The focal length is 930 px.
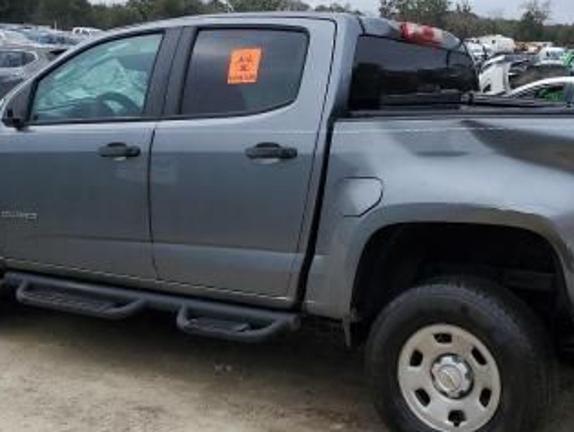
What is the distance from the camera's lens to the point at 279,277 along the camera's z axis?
13.7 feet

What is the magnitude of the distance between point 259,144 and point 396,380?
1220mm

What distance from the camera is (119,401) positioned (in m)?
4.54

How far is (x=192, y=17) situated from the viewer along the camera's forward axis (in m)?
4.85

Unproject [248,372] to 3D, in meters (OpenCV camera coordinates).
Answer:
(-0.20, 0.84, 4.97)

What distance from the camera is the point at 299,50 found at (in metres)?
4.33

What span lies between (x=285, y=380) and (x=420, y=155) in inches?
65.3

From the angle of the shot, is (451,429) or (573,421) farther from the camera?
(573,421)

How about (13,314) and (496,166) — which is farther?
(13,314)

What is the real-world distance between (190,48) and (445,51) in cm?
143

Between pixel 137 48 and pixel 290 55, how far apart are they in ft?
3.12

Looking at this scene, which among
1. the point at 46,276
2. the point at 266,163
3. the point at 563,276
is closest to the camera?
the point at 563,276

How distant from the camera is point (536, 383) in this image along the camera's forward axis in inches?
137

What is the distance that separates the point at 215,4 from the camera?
215 ft

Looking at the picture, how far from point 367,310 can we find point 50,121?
6.90 feet

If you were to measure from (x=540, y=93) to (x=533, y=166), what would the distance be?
37.1 ft

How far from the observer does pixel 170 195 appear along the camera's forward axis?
451cm

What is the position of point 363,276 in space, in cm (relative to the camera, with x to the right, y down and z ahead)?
(34, 26, 404)

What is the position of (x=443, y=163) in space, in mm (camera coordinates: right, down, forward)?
(631, -213, 3714)

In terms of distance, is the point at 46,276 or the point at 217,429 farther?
the point at 46,276

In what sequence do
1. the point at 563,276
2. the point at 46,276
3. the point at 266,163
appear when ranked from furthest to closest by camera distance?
1. the point at 46,276
2. the point at 266,163
3. the point at 563,276

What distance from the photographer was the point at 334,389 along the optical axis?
15.6ft

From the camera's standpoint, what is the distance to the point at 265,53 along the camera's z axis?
14.6 ft
